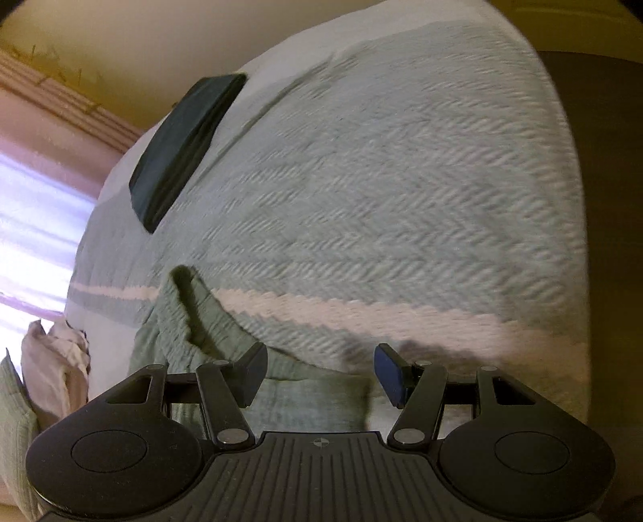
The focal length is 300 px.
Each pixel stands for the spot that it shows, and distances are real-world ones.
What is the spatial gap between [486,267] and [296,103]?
0.321m

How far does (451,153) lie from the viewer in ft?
0.694

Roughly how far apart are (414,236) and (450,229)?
2.9 cm

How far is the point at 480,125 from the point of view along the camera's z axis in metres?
0.200

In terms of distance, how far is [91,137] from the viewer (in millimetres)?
1323

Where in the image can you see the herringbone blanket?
(381, 181)

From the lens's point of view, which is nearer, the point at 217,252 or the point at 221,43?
the point at 217,252

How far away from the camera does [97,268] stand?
730mm

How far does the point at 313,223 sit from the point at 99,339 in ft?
2.158

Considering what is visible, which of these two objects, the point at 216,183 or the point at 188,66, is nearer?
the point at 216,183

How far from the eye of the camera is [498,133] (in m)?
0.188

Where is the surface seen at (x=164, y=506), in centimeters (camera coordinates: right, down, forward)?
(-2.6, 3.9, 3.4)

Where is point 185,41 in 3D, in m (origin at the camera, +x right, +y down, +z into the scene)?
(-0.753, -1.332, 1.138)

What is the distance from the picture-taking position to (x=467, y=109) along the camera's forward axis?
0.694 feet

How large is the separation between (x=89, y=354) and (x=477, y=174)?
896 mm

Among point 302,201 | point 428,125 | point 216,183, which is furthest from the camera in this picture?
point 216,183

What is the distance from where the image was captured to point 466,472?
0.141 feet

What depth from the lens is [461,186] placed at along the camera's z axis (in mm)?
201
